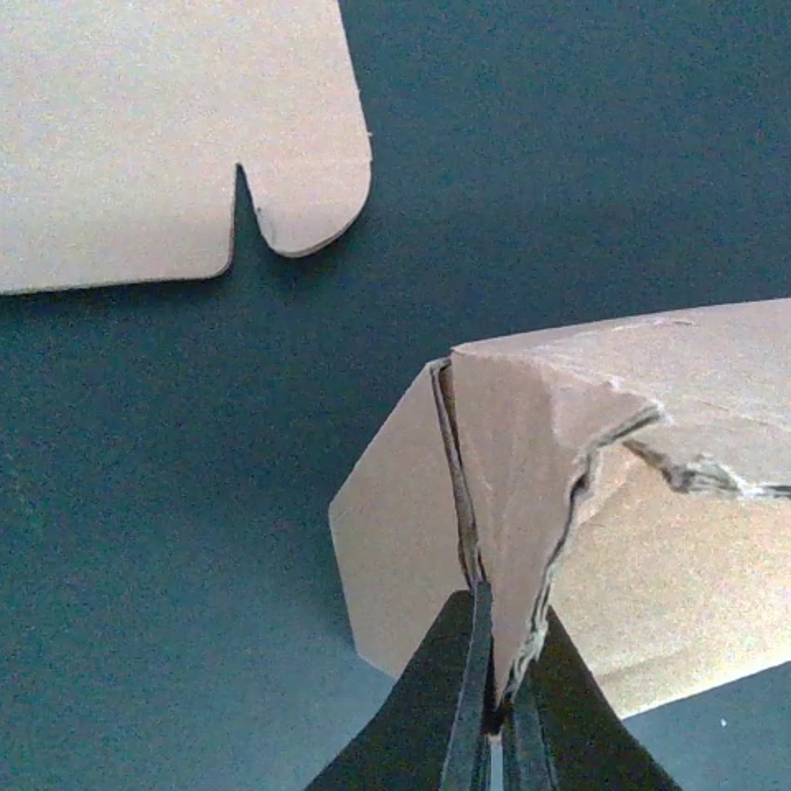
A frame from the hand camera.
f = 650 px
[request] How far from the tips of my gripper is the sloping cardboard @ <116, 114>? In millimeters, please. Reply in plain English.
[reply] roughly 283 millimetres
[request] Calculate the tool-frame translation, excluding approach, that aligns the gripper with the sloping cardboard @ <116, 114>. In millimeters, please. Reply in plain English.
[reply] The gripper should go 163 millimetres left and 64 millimetres up.
